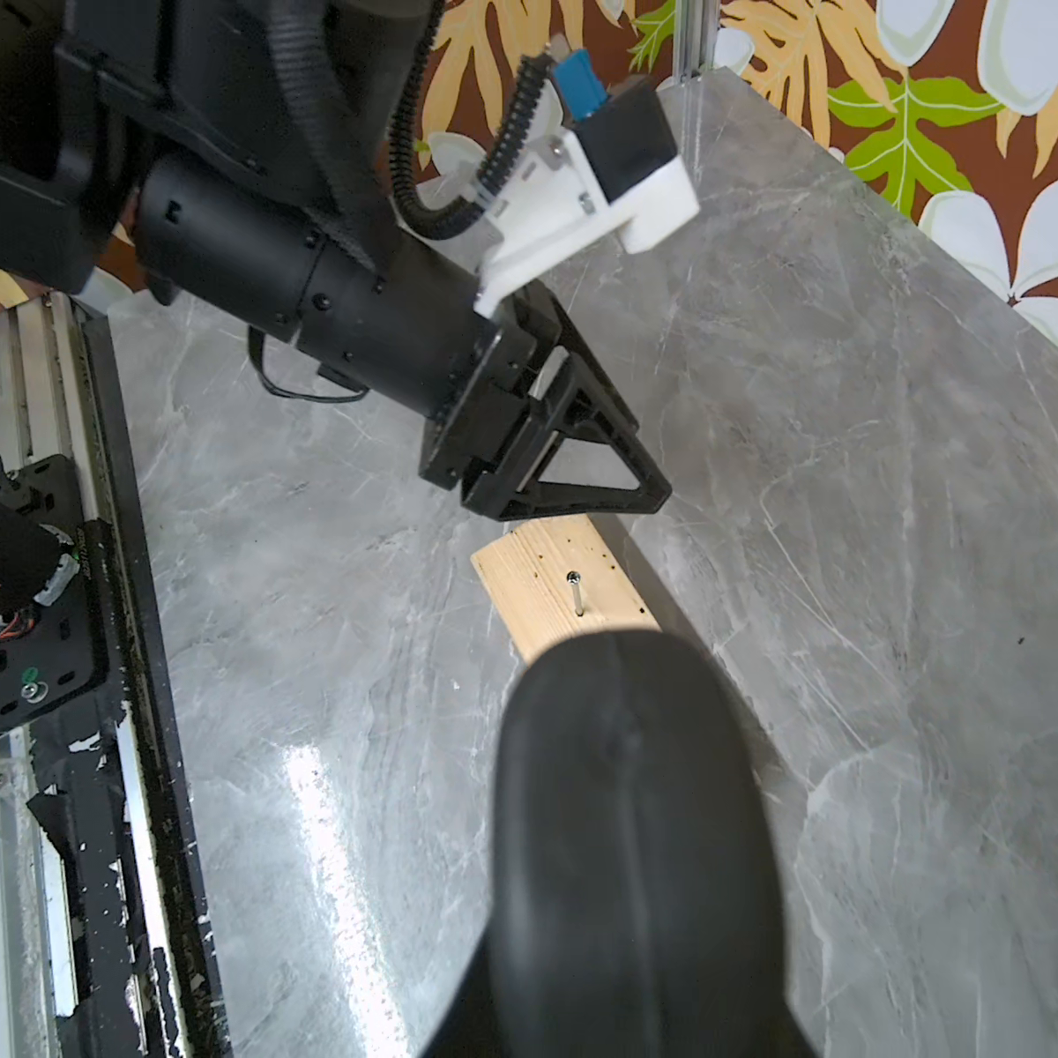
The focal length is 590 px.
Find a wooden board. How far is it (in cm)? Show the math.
Pixel: (523, 567)
Edges: (504, 620), (616, 561)
Size in pixels = sqrt((616 - 504)^2 + (620 - 561)^2) = 127 px
Physical size: about 7.8 cm
Depth = focal length * physical size / size in pixels = 590 * 7.8 / 127 = 36.2 cm
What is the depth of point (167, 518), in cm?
45.6
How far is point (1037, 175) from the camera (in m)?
0.470
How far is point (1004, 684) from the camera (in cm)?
37.3
